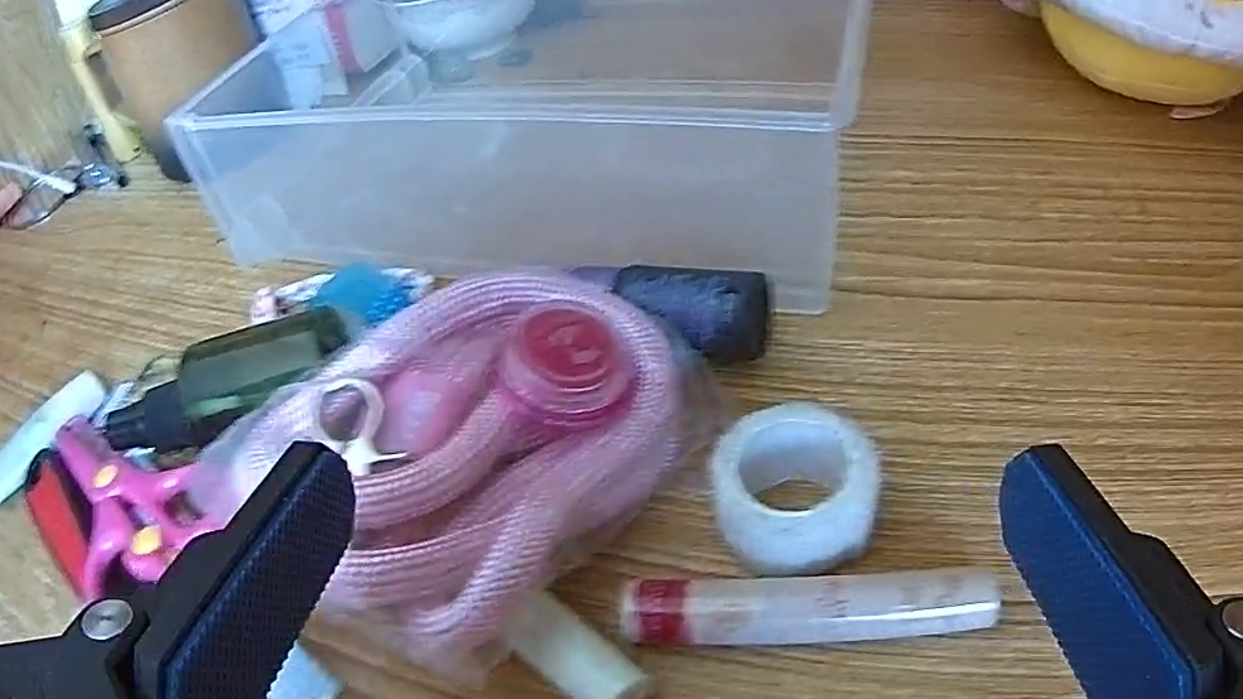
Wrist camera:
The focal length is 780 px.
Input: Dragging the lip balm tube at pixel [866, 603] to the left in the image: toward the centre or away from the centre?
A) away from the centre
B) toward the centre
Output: B
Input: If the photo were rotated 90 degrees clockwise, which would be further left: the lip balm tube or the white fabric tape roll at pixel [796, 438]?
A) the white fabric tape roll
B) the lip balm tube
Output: B
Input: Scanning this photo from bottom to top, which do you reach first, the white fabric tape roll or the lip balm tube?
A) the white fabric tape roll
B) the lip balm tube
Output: B
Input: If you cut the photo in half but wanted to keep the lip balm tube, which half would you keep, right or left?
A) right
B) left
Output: A
